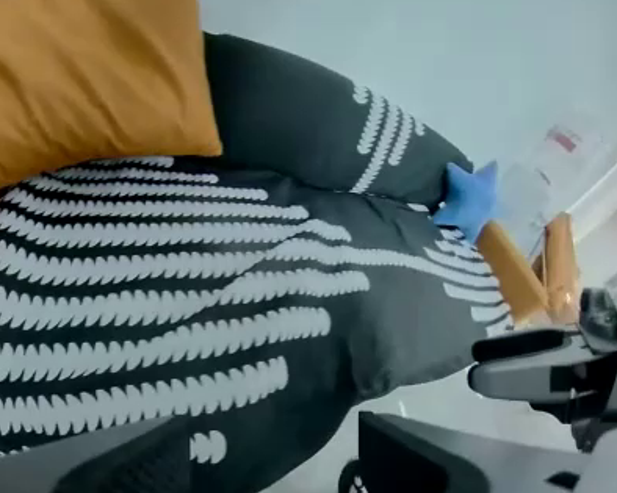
What is the distance between the camera and the point at x=102, y=288, in mm? Tell me briefly.
Answer: Roughly 226 mm.
How far off is the spot at x=191, y=313 from whoever took this picture, in mm? Answer in a sentence.
Answer: The spot at x=191, y=313 sits about 262 mm away.
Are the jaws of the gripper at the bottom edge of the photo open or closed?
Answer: The jaws are open, with a wide gap between them.
Between the spot at x=191, y=313 and the point at x=398, y=265, how far is it, in mm? Tell me briefly.
Answer: 464 mm or so.
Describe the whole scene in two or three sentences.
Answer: Dark bedding with a white leaf-like pattern fills much of the view, with a plain orange cushion at the upper left and a small blue star on the right. Tan, roll-shaped objects lie beyond the star, near a pale wall. Dark gripper parts show along the bottom edge, and another grey and black mechanical device reaches in from the right.
does the camera sit more than 280 mm from the point at x=202, y=215
Answer yes or no.
Answer: yes
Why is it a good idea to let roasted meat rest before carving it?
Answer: Resting helps the meat hold on to its juices, so less liquid runs out when it is cut.
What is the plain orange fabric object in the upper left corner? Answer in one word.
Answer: Pillow
